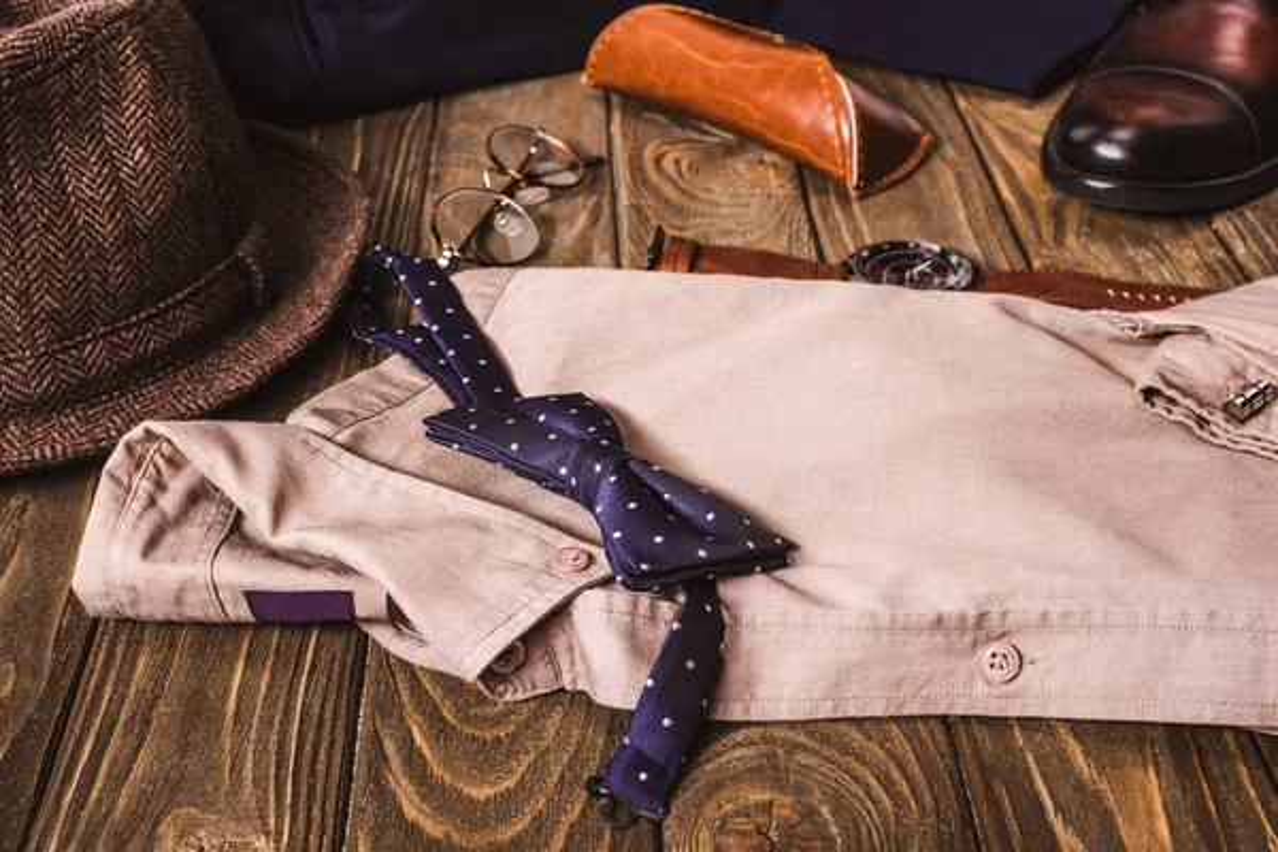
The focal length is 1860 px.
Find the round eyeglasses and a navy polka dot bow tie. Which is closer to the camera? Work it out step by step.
Round eyeglasses: pixel (505, 203), depth ≈ 78.0 cm
Navy polka dot bow tie: pixel (597, 482), depth ≈ 58.2 cm
Depths: 58.2 < 78.0
Answer: navy polka dot bow tie
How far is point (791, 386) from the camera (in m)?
0.631
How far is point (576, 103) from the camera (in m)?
0.909
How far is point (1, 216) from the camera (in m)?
0.616
